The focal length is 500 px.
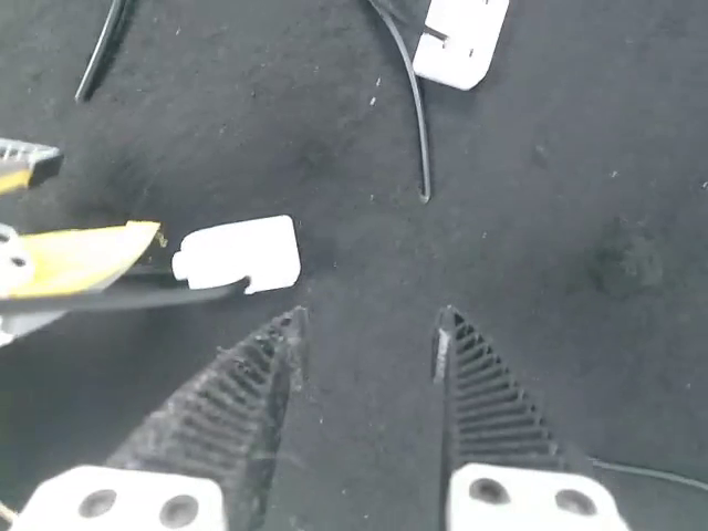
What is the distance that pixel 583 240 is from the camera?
248 mm

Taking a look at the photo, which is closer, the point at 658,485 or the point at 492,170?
the point at 492,170

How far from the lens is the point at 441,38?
0.207 m

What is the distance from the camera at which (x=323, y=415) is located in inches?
10.24

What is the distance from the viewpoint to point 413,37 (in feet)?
0.733

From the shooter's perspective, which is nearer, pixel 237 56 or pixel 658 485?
pixel 237 56

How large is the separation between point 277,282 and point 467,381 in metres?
0.134

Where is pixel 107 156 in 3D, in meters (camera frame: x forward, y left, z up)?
(0.229, 0.109, 0.047)

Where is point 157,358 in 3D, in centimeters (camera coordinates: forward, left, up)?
(25.0, 9.4, -5.0)

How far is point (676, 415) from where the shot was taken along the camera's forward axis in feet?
0.881

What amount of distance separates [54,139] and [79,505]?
0.682ft

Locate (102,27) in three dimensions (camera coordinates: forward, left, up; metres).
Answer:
(0.218, 0.106, 0.100)

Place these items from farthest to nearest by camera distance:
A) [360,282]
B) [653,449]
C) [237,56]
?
[653,449] → [360,282] → [237,56]

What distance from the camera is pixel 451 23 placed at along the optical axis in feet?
0.673

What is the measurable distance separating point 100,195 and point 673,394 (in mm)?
306

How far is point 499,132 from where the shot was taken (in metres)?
0.236

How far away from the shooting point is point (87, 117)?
225 millimetres

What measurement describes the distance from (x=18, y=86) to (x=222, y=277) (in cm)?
12.3

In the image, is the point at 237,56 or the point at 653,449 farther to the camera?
the point at 653,449

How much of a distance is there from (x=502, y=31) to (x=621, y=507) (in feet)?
0.851

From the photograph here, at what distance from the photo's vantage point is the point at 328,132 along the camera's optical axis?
232 millimetres

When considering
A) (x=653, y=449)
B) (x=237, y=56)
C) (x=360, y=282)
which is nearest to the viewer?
(x=237, y=56)
